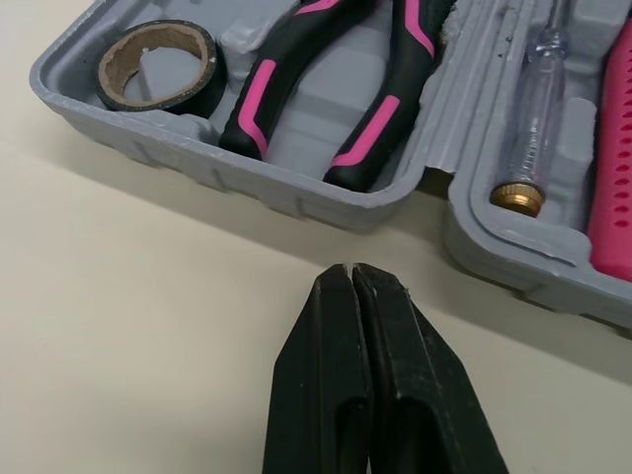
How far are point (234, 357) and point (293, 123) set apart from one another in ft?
0.238

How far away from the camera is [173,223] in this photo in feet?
0.371

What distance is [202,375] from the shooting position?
3.81 inches

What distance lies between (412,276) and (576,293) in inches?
1.47

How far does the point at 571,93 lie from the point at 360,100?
0.068 meters

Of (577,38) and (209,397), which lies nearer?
(209,397)

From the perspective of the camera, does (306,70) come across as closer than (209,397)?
No

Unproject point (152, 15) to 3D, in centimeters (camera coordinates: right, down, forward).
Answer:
(-6.0, -8.1, 14.0)

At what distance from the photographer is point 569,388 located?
93mm

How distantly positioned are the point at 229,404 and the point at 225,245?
4.2cm

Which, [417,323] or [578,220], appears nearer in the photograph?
[417,323]

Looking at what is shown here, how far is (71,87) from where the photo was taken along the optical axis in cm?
11.9

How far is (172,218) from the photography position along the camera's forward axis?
0.373 feet

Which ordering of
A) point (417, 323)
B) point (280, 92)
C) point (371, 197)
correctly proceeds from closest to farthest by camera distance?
point (417, 323)
point (371, 197)
point (280, 92)

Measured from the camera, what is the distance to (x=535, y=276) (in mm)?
89

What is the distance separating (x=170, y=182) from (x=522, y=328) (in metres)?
0.108

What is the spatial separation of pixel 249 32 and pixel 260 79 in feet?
0.089

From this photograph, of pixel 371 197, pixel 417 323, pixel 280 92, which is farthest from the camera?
pixel 280 92

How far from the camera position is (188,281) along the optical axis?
0.106 metres

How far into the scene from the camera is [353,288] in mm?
82

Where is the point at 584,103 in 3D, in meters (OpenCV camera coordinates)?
(0.082, -0.042, 0.119)

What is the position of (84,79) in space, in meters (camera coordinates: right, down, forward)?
(-0.074, -0.051, 0.123)

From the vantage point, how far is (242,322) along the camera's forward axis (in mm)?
101
